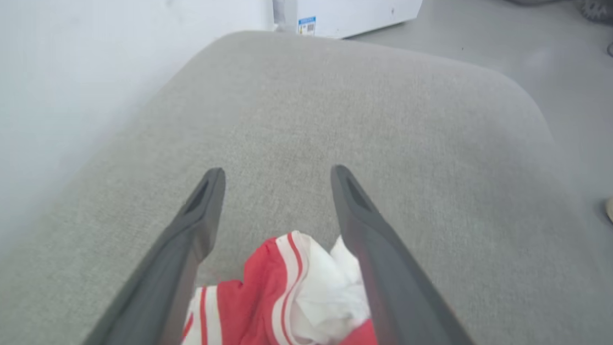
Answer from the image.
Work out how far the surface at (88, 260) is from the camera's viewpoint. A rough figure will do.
It's roughly 20 centimeters from the lens.
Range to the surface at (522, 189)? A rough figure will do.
Depth: 28 centimeters.
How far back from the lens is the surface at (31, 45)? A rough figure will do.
30 centimeters or so.
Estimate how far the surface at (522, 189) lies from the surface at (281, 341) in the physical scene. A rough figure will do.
27 centimeters or so.
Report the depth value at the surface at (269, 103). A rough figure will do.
About 32 centimeters.
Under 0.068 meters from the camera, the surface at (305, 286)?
no
